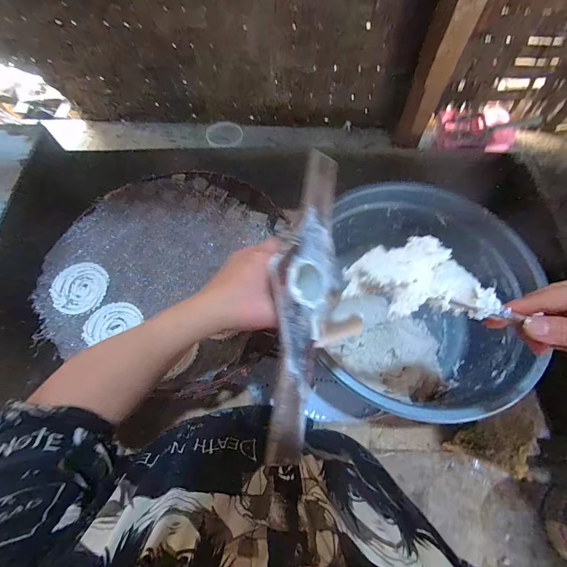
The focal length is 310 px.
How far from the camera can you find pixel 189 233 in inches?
20.32

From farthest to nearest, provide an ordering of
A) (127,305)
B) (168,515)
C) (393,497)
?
1. (127,305)
2. (393,497)
3. (168,515)

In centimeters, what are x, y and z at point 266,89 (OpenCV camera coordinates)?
(-3.8, -42.8, 69.1)

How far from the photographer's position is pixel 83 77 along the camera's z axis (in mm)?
698

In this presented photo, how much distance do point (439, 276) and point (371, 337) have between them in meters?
0.406

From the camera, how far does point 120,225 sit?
1.693 ft

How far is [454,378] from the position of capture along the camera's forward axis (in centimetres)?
59.6

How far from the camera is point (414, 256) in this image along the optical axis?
222 millimetres

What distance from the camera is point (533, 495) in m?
1.127

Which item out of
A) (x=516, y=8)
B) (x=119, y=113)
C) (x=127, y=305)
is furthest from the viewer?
(x=119, y=113)

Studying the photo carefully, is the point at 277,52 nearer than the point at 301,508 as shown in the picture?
No

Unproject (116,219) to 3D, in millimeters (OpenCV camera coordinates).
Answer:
(-281, -107, 519)

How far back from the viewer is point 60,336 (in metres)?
0.432

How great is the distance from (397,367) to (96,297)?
20.22 inches

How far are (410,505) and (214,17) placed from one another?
30.99 inches

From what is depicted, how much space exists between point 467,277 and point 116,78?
2.674 ft

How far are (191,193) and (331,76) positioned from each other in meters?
0.404

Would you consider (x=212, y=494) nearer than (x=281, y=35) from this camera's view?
Yes

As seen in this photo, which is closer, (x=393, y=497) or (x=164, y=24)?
(x=393, y=497)

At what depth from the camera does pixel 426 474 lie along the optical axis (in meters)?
1.186

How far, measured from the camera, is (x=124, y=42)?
2.022 ft

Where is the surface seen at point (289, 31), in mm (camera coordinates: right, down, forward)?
(11, -469, 586)

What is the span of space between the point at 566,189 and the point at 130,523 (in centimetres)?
104.5
